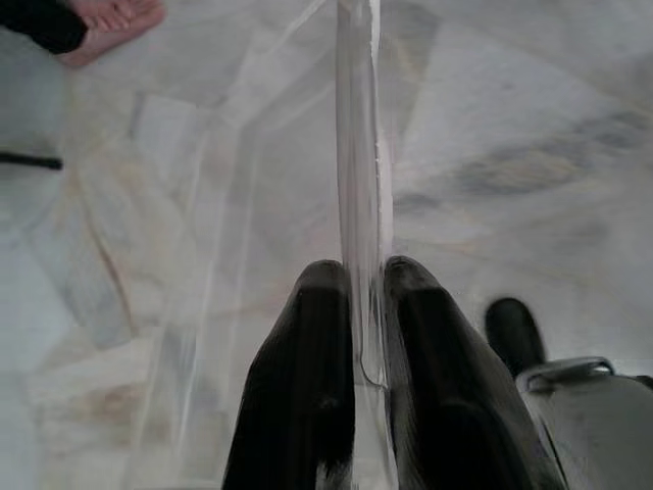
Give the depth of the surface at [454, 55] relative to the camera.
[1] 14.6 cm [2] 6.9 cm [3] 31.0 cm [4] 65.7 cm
[4]

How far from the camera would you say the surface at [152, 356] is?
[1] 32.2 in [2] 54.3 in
[1]

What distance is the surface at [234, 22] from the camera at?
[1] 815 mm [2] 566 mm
[1]

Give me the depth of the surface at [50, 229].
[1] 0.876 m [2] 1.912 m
[1]

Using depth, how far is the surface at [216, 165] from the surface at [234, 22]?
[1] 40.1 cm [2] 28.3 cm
[2]

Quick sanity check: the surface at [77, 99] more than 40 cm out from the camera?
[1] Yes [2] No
[1]

